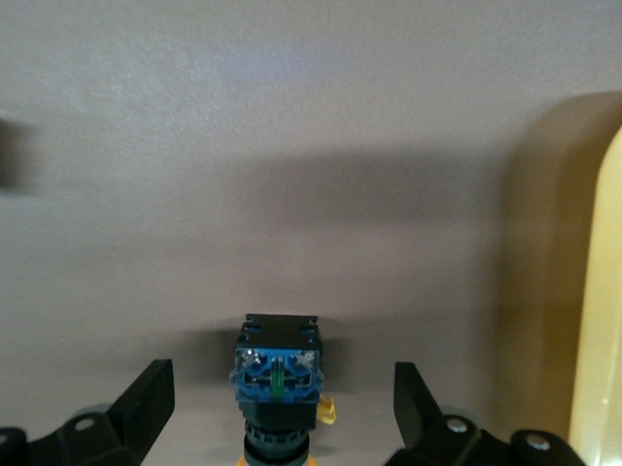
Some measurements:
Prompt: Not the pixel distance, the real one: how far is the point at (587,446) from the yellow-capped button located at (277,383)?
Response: 142 mm.

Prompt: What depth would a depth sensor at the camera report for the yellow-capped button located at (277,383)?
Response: 144 mm.

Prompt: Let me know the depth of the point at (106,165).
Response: 151 mm.

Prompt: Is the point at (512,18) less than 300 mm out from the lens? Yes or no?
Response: Yes.

